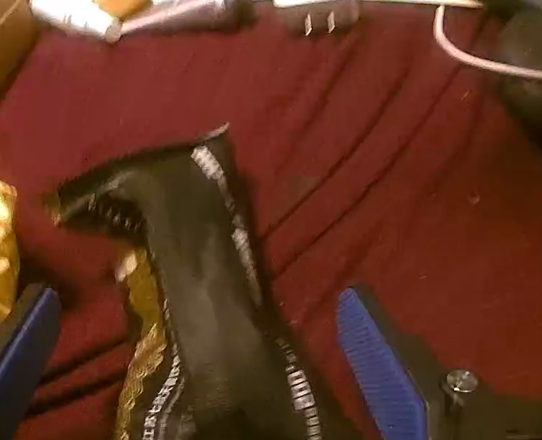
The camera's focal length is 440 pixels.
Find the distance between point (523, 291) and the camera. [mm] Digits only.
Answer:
137
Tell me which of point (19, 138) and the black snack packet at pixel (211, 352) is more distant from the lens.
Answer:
point (19, 138)
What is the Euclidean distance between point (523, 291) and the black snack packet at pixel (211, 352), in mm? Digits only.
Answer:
107
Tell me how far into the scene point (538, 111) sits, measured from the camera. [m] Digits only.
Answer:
0.162
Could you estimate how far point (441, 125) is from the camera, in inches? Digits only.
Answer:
7.1
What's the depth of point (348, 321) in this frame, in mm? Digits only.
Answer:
117
